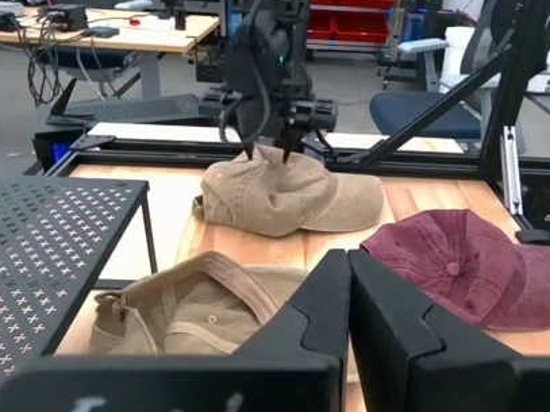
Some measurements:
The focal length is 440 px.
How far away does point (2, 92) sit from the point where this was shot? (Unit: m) About 3.618 meters.
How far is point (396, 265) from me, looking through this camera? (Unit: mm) About 517 millimeters.
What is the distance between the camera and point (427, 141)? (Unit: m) About 0.924 meters.
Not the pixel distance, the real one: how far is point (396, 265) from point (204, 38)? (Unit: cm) About 205.9 centimeters.
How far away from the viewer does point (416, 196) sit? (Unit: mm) About 730 millimeters.
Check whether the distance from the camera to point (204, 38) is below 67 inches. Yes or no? No.
